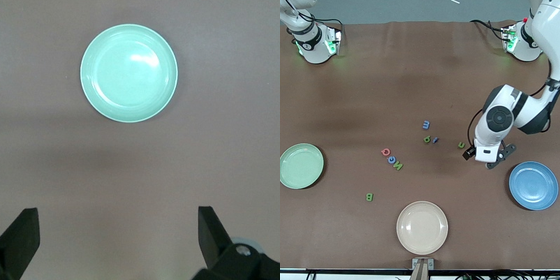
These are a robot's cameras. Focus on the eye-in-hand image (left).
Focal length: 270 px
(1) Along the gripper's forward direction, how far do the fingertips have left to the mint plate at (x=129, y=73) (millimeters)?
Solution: 417 millimeters
